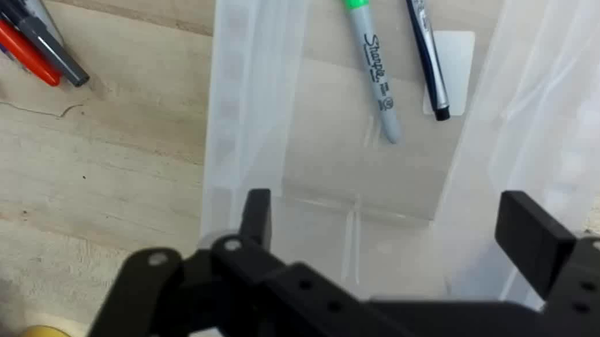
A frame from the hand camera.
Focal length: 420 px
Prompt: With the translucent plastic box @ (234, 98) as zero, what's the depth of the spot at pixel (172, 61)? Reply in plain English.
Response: 12.3 centimeters farther.

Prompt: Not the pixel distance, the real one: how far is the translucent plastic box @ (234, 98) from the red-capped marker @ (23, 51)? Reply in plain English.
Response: Close to 19.9 centimeters.

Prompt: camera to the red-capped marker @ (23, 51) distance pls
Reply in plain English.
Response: Approximately 27.5 centimeters.

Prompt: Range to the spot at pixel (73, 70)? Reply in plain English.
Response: About 27.0 centimeters from the camera.

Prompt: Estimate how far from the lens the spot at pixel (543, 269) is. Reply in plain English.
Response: Its depth is about 13.0 centimeters.

